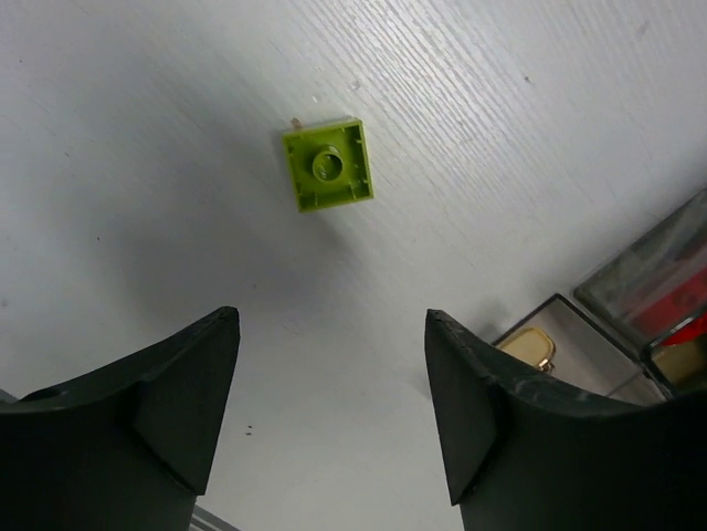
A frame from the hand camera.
[request] Looking at this photo, what's the depth of the point at x=54, y=84 in inches?
[reply] That's 6.8 inches.
[request] Distance of the point at x=229, y=311 from the lens in inches?
[reply] I'd say 5.7 inches.
[request] Find the real distance, not the image one, between the lime brick at x=326, y=166 and the table at x=497, y=133. Give it in inches.
[reply] Roughly 3.2 inches.
[request] Please estimate how far the point at x=419, y=397 lies from the point at x=54, y=84. Give it in inches.
[reply] It comes to 9.2 inches.
[request] How much distance separates the camera from the lime brick at x=326, y=166 in inches?
[reply] Maybe 7.0 inches.
[request] Which is farther out, the table at x=497, y=133 or the point at x=419, y=397?
[reply] The point at x=419, y=397 is farther.
[request] Which object lies further away from the lens, the point at x=379, y=301 or the point at x=124, y=132?
[reply] The point at x=379, y=301 is the more distant one.
[request] I need the actual distance from the point at x=215, y=419 to the point at x=379, y=301, not the on-screen one. Give it in inches.
[reply] ~4.6 inches
